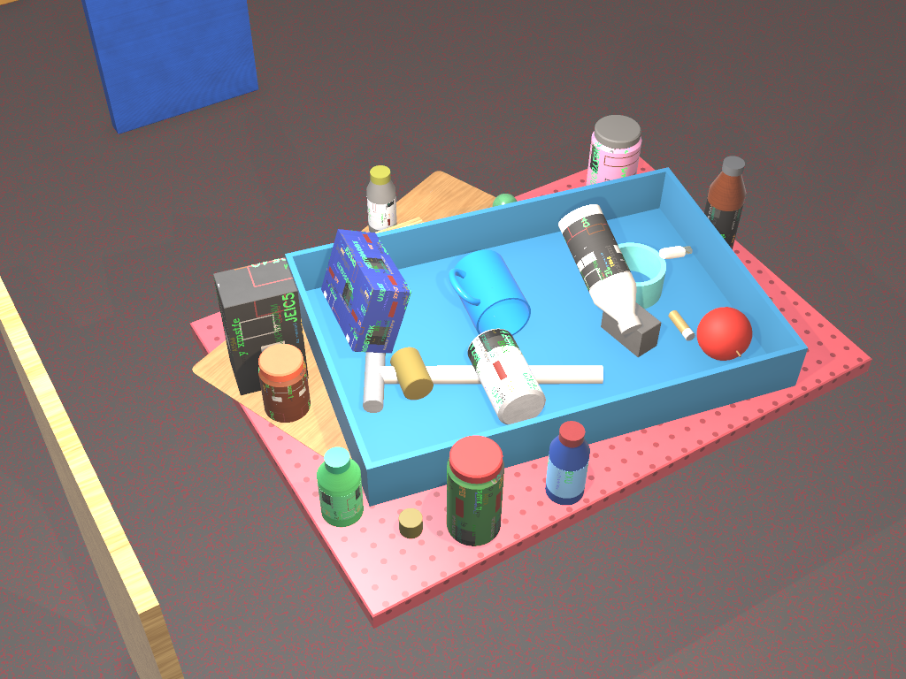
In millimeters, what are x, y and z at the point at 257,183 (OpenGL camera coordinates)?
(-514, 411, -3052)

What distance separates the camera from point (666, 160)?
313.3 centimetres

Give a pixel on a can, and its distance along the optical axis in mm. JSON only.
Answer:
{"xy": [506, 377], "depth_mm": 1484}

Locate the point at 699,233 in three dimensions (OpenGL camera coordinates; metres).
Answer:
(0.363, 0.156, -1.708)

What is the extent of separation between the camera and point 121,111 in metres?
3.149

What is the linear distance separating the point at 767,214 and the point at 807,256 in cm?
17.5

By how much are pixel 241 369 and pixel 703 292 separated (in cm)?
67.3

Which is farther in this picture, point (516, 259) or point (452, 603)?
point (452, 603)

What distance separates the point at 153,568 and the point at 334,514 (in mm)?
990

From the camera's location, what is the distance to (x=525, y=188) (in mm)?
3046

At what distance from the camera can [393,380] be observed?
5.061 feet

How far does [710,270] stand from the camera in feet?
5.580

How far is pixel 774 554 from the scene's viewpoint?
227.5 cm

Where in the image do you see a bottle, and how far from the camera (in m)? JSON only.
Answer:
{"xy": [726, 199], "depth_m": 1.650}

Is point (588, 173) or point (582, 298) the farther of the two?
point (588, 173)

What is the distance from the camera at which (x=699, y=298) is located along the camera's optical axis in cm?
167.7

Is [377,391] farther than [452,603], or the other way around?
[452,603]

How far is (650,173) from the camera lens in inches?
69.26

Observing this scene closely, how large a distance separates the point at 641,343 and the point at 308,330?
455 millimetres
